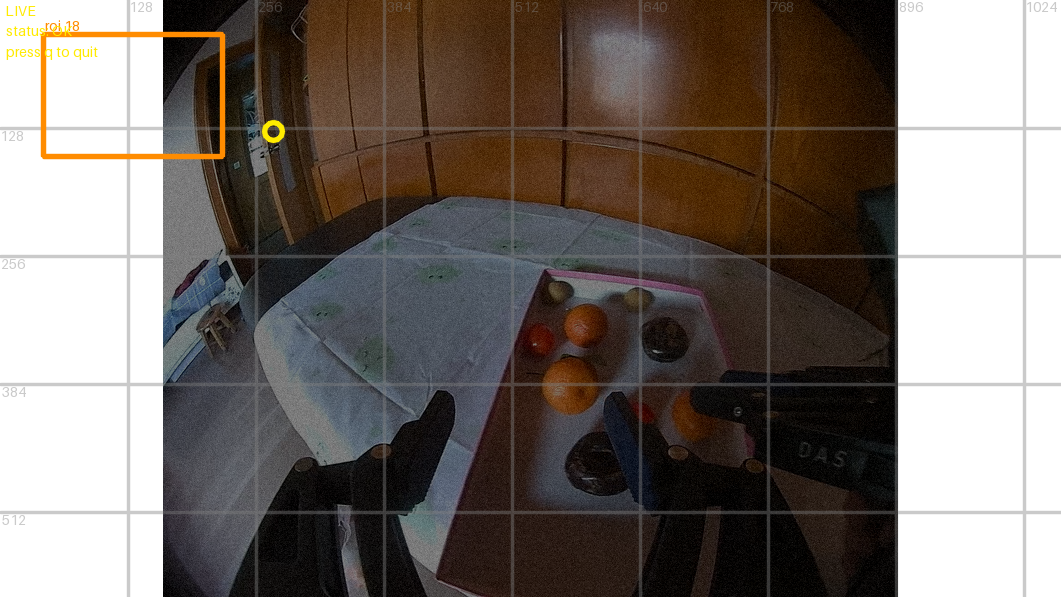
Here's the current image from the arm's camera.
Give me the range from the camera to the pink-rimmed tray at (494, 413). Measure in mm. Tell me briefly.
It's 180 millimeters away.
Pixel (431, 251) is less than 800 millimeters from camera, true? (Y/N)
Y.
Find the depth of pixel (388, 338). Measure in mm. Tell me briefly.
Around 273 millimeters.
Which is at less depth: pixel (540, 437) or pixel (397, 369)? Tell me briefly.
That's pixel (540, 437).
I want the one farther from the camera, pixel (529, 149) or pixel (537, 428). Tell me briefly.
Pixel (529, 149), by depth.
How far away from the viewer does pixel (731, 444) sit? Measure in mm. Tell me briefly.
It's roughly 163 millimeters from the lens.
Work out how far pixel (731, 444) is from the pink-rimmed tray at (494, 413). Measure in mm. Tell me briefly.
~187 millimeters
